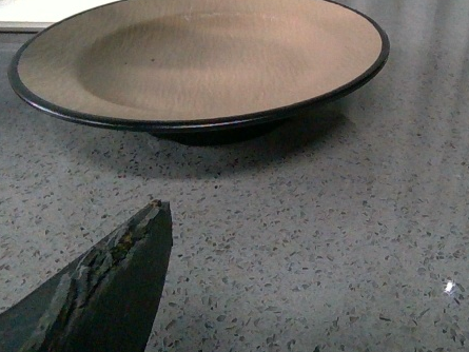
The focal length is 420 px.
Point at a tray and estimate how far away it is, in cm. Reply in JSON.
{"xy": [25, 4], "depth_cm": 49.8}
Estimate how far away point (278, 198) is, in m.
0.207
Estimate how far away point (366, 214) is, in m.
0.197
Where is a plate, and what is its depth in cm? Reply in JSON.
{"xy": [210, 59], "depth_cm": 31.2}
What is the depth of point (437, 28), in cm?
44.0
